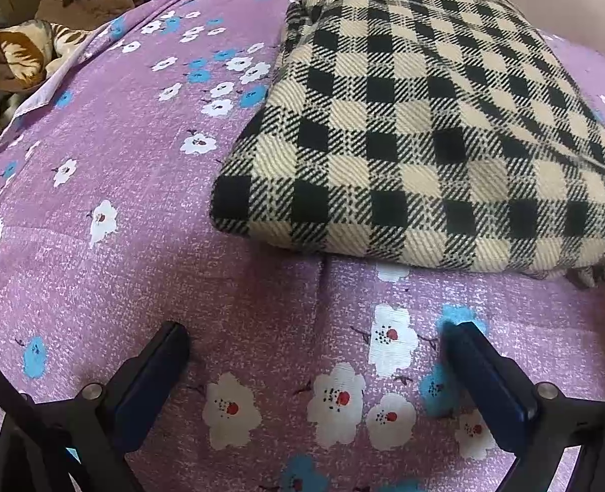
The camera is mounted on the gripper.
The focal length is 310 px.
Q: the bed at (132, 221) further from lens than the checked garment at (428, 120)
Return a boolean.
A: True
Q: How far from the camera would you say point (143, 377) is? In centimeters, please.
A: 7.5 centimeters.
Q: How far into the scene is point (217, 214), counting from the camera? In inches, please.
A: Depth: 3.6 inches.
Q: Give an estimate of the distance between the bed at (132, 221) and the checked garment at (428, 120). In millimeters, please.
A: The distance is about 145 millimeters.
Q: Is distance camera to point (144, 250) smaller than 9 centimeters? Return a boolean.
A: False
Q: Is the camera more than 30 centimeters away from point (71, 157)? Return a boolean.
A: False
